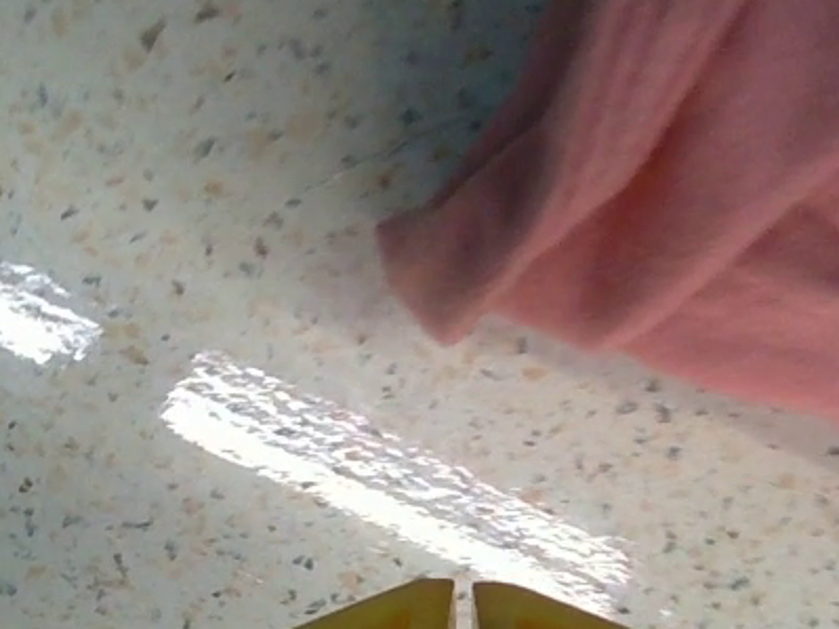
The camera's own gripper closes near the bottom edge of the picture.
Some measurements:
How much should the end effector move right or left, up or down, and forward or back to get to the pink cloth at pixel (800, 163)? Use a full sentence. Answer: The hand-frame displacement from the fingertips to the pink cloth is 3.9 cm right, 4.6 cm up and 2.7 cm forward.
